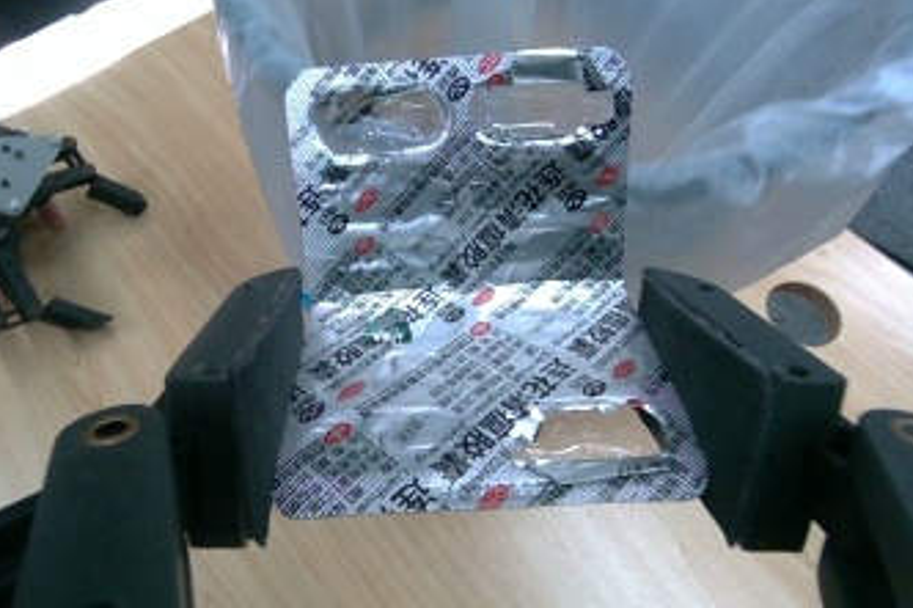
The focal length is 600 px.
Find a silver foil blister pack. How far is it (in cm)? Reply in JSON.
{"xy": [479, 353], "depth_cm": 9.6}
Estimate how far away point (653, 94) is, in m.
0.319
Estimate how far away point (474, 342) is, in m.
0.098
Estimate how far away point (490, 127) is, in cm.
10.0
